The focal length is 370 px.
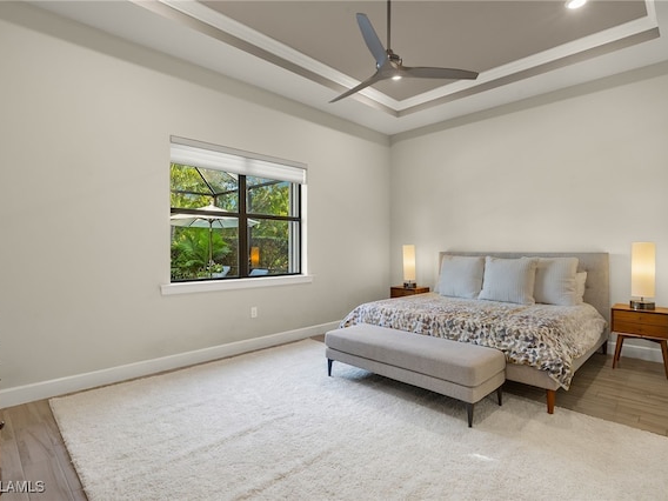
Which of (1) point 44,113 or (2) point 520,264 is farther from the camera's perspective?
(2) point 520,264

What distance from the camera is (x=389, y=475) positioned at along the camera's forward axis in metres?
1.90

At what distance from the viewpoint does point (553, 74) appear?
3.86 m

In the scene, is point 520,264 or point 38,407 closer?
point 38,407

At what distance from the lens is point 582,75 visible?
12.7 ft

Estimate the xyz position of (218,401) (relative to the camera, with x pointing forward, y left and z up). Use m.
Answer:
(2.81, 0.88, -1.14)

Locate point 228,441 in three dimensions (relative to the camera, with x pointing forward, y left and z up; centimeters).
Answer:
(225, 64, -116)

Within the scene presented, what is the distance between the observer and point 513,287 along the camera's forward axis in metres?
3.79

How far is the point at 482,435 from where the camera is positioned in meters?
2.27

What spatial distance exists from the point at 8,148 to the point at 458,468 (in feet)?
12.0

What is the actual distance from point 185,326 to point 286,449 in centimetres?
195

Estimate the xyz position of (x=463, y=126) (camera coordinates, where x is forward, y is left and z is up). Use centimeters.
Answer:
(503, -178, 170)

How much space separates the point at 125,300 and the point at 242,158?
189cm

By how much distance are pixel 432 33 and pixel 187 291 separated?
3.36 m

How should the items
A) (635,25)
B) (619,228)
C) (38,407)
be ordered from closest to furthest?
(38,407)
(635,25)
(619,228)

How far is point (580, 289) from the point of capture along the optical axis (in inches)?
150

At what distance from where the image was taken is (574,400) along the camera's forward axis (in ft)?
9.05

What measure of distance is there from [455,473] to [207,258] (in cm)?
314

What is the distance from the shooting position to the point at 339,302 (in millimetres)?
5128

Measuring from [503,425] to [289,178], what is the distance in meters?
3.40

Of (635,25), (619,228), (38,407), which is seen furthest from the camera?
(619,228)

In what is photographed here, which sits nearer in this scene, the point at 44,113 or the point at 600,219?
the point at 44,113

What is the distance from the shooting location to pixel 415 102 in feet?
16.2
